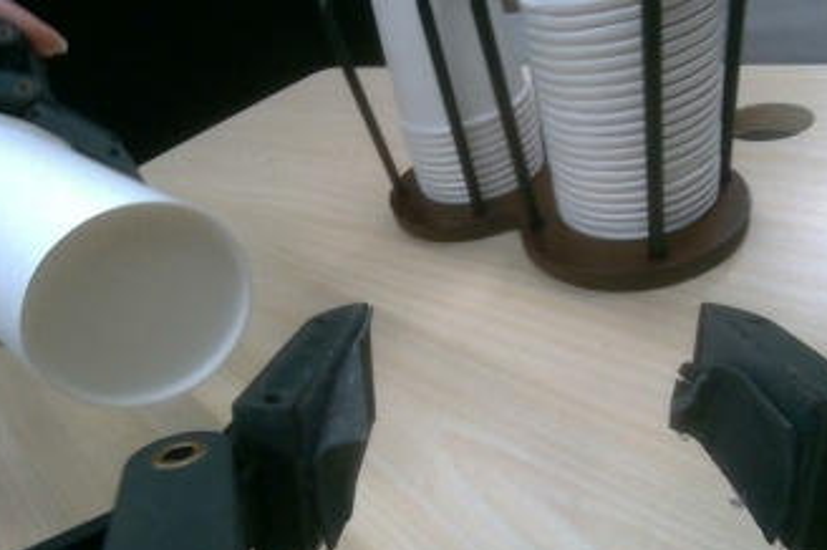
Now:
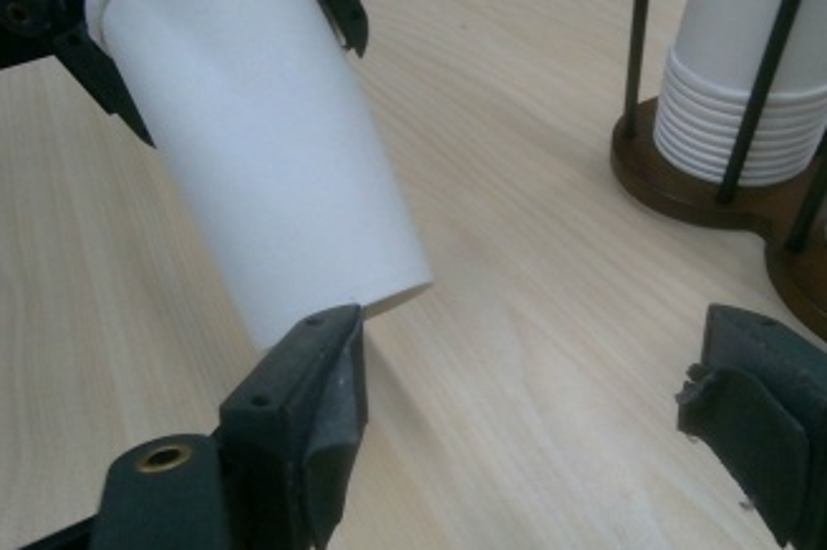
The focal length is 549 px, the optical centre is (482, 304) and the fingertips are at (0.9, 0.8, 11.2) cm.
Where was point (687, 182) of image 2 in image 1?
[451, 211]
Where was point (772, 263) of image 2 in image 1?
[528, 246]
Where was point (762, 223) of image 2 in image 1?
[512, 219]
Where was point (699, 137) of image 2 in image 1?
[440, 172]
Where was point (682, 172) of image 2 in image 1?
[445, 205]
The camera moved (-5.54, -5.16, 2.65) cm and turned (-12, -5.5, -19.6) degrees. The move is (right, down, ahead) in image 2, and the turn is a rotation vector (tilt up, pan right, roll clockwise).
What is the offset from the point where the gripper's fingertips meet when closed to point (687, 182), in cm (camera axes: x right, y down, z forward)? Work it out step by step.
Same point in image 1: (451, 211)
Lens distortion: small
Corrected for the turn = (451, 211) rotated by (12, 5.5, 19.6) degrees = (558, 92)
Parallax in x = 558 - 687 = -129 px
Pixels from centre = 558 - 482 = 76 px
Depth = (focal length * move right - pixels from centre * move ahead) / parallax = (549 * (-5.54) - 76 * 2.65) / (-129) = (-3041.46 - 201.4) / (-129) = -3242.86 / (-129) = 25.1 cm
Right of the camera = (x - centre x) * depth / focal length = (687 - 482) * 25.1 / 549 = 9.4 cm
Down from the camera = (y - centre y) * depth / focal length = (182 - 304) * 25.1 / 549 = -5.6 cm
Offset = (right, down, depth) - fingertips = (9.4, -5.6, 25.1) - (0.9, 0.8, 11.2) = (8.5, -6.4, 13.9) cm
Between the fingers? no
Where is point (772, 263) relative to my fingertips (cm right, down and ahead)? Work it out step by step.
Same point in image 1: (528, 246)
Lens distortion: small
Corrected for the turn = (528, 246) rotated by (12, 5.5, 19.6) degrees = (622, 155)
Parallax in x = 622 - 772 = -150 px
Pixels from centre = 622 - 482 = 140 px
Depth = (focal length * move right - pixels from centre * move ahead) / parallax = (549 * (-5.54) - 140 * 2.65) / (-150) = (-3041.46 - 371) / (-150) = -3412.46 / (-150) = 22.7 cm
Right of the camera = (x - centre x) * depth / focal length = (772 - 482) * 22.7 / 549 = 12.0 cm
Down from the camera = (y - centre y) * depth / focal length = (263 - 304) * 22.7 / 549 = -1.7 cm
Offset = (right, down, depth) - fingertips = (12.0, -1.7, 22.7) - (0.9, 0.8, 11.2) = (11.1, -2.5, 11.5) cm
Between the fingers? no
